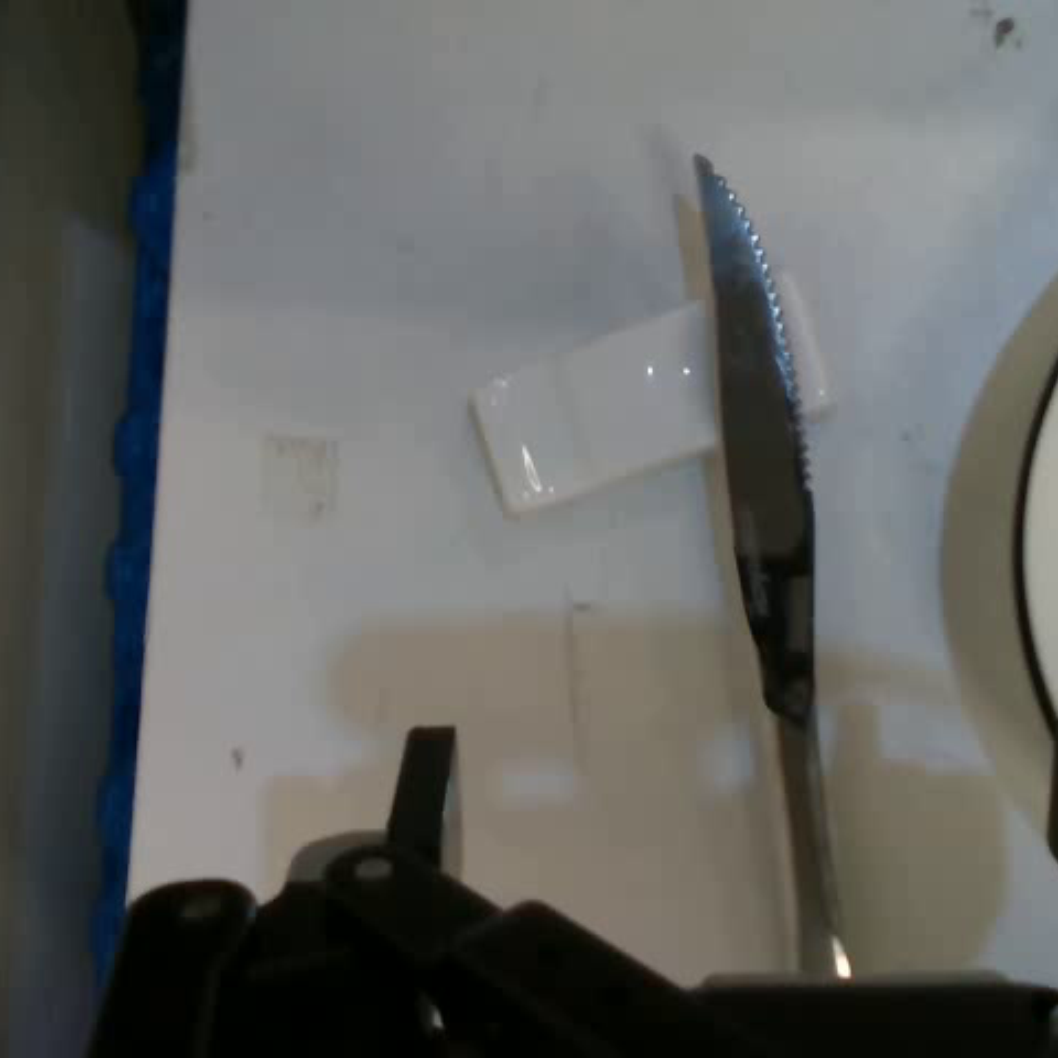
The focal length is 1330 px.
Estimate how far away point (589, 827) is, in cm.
30.4
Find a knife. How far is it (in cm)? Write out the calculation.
Pixel: (759, 402)
Edges: (739, 571), (812, 562)
Apparent size = sqrt((812 - 739)^2 + (571 - 562)^2) = 74 px
Physical size: about 1.5 cm
Distance from the camera = focal length * physical size / apparent size = 1330 * 1.5 / 74 = 27.0 cm
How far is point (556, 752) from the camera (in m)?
0.30
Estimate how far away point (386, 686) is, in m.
0.32
